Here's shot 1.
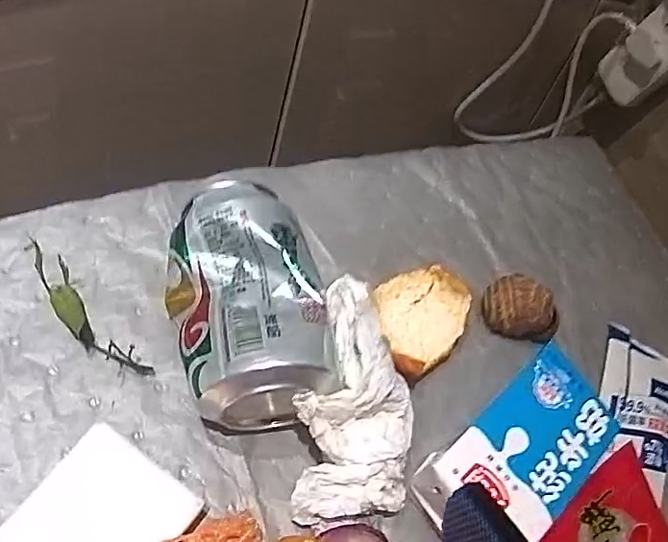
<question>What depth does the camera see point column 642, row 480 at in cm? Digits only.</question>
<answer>31.4</answer>
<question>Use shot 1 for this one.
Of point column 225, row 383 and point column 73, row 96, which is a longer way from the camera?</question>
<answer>point column 73, row 96</answer>
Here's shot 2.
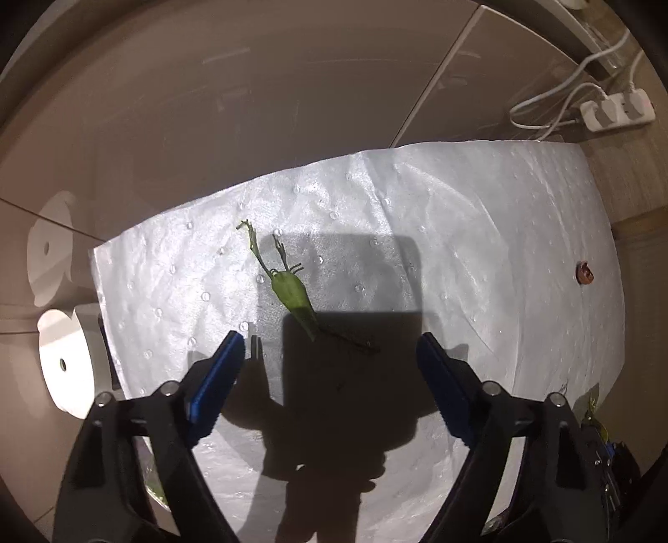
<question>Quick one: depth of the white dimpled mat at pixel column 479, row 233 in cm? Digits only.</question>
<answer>15.8</answer>
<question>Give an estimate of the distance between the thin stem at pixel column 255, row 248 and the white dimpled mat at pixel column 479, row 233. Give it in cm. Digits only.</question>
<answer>14.9</answer>
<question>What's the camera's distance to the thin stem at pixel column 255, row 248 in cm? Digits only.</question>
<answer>14.0</answer>
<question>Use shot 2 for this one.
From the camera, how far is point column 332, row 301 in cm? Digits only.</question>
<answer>14.2</answer>
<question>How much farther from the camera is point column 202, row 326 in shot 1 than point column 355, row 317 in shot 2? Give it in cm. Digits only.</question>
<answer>11.2</answer>
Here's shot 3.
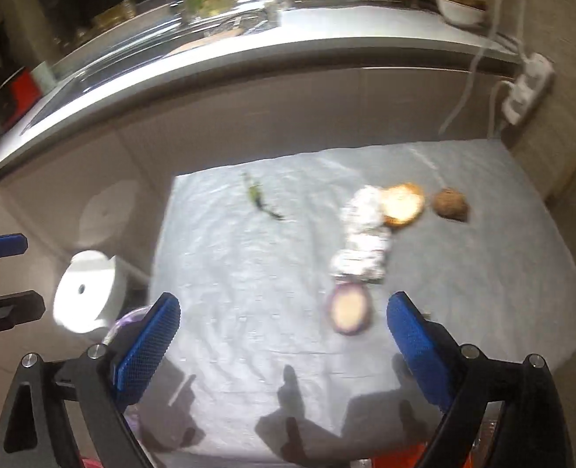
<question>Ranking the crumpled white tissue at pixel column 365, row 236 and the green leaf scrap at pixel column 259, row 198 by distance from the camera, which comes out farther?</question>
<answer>green leaf scrap</answer>
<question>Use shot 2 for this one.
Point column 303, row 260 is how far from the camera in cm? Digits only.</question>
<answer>14.3</answer>
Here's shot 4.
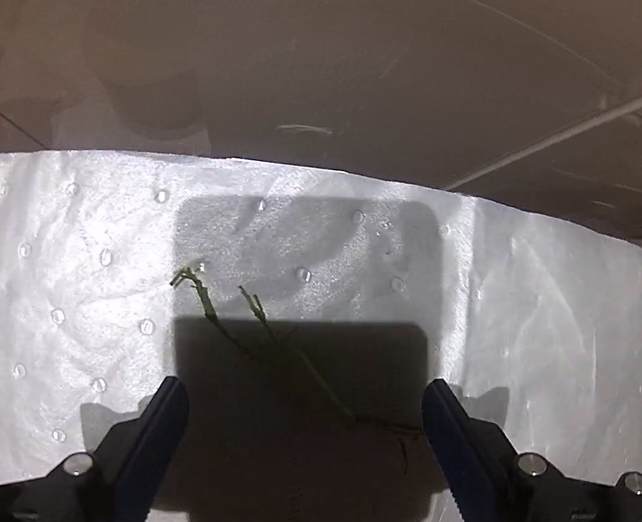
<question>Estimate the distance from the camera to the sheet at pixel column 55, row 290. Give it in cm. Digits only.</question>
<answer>11.5</answer>
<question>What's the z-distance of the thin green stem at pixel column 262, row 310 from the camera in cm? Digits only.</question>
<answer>12.8</answer>
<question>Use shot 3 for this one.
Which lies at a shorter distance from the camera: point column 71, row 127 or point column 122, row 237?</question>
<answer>point column 71, row 127</answer>
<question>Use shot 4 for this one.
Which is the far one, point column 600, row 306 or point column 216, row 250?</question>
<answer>point column 600, row 306</answer>
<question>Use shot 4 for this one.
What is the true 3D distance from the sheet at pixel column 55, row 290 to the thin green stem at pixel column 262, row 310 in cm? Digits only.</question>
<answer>7.5</answer>
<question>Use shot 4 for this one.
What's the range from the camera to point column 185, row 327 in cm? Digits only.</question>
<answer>12.4</answer>
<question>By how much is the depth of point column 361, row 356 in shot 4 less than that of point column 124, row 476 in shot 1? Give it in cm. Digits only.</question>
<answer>10.3</answer>
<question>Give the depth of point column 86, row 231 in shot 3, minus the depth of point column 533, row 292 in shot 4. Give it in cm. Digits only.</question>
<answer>50.2</answer>
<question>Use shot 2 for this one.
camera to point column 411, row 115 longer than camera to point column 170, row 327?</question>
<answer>yes</answer>
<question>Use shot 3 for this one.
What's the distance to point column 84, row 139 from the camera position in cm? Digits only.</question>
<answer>40.4</answer>
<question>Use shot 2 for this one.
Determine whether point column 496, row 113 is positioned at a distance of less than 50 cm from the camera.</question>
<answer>yes</answer>
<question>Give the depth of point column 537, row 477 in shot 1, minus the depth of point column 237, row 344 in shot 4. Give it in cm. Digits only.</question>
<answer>13.2</answer>
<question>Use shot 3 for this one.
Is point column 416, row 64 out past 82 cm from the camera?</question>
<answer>no</answer>
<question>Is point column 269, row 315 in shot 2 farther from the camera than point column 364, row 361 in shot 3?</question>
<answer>no</answer>
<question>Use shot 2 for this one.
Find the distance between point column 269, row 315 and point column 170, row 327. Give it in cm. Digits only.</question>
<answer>6.2</answer>
